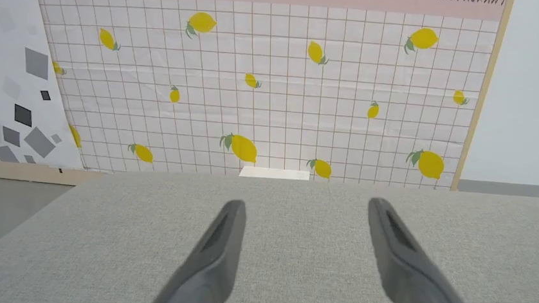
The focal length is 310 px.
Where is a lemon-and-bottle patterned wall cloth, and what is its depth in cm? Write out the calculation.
Pixel: (303, 68)
Endpoints: (58, 77), (484, 77)
Size in pixels = 484 - 58 = 426 px
Physical size ≈ 124.3 cm
Distance from the camera = focal length × physical size / size in pixels = 310 × 124.3 / 426 = 90.5 cm
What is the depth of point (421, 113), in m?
0.909
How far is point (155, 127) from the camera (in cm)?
99.2
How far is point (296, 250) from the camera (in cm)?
32.7
